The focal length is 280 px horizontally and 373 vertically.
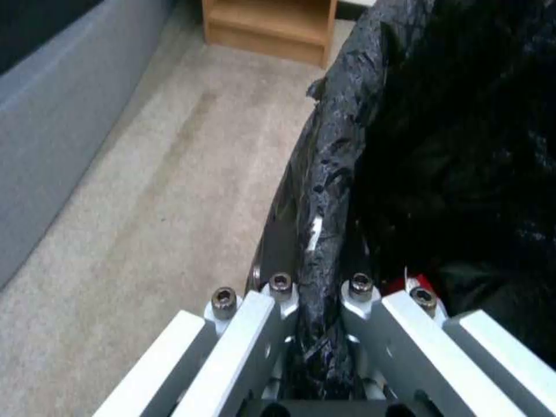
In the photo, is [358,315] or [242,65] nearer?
[358,315]

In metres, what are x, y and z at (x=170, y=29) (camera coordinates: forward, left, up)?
(0.948, 0.365, 0.456)

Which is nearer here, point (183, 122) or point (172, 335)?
point (172, 335)

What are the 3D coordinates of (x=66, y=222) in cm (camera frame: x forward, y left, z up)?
(53.3, 40.2, -1.5)

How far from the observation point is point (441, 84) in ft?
0.54

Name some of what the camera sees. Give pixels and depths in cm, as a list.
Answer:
- crinkly black liner [330,191]: 10.4 cm

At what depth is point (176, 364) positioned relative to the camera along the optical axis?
7.3 cm

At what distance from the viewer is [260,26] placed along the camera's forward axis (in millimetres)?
873

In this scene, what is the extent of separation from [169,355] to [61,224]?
1.949ft

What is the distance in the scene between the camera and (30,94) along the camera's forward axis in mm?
460

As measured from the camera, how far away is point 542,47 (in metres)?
0.15

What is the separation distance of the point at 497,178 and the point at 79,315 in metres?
0.55

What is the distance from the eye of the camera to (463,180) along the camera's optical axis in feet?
0.66

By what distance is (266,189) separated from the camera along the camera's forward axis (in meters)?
0.61

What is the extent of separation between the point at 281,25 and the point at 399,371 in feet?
3.05

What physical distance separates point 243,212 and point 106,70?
0.40 metres

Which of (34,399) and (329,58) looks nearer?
(34,399)

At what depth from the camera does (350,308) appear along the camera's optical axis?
3.65 inches
